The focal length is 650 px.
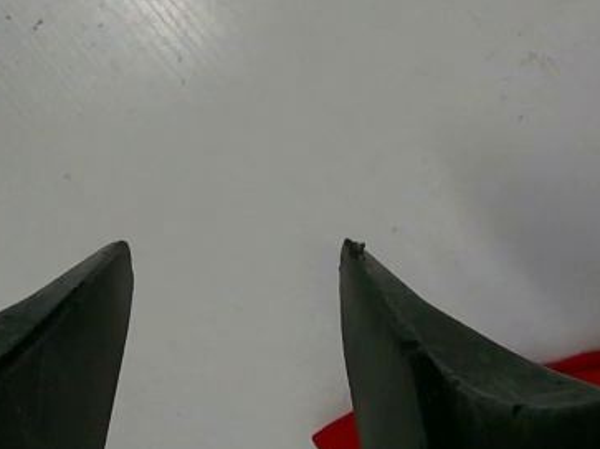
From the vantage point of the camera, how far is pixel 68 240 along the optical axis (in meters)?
0.329

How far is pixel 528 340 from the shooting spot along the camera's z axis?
0.298 m

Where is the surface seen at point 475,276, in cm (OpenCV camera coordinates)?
(7.6, 2.2, 29.3)

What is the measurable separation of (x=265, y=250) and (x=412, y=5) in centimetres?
12.8

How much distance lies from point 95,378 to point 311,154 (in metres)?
0.187

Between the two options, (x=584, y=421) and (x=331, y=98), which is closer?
(x=584, y=421)

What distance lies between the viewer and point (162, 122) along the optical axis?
0.298 meters

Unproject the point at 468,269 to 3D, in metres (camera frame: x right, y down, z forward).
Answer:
(0.073, 0.019, 0.292)

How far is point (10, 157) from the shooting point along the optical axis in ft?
1.052

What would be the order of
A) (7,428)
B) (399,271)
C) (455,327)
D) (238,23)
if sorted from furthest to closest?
1. (399,271)
2. (238,23)
3. (455,327)
4. (7,428)

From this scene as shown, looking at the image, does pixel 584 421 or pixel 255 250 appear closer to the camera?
pixel 584 421

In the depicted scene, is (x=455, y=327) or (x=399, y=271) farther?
(x=399, y=271)

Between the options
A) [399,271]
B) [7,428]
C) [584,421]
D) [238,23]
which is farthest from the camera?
[399,271]

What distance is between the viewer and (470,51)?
26.2cm

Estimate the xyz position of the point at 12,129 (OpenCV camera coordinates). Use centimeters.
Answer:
(-14.5, -4.8, 31.5)

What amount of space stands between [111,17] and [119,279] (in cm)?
19.0

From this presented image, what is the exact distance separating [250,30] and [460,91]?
92mm

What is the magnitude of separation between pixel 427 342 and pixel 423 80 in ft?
0.644

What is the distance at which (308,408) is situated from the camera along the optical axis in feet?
1.091

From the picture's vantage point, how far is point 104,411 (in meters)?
0.125

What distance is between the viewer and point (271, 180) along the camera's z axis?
0.297m

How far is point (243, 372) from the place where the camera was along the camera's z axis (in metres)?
0.334

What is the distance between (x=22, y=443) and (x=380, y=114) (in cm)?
22.0
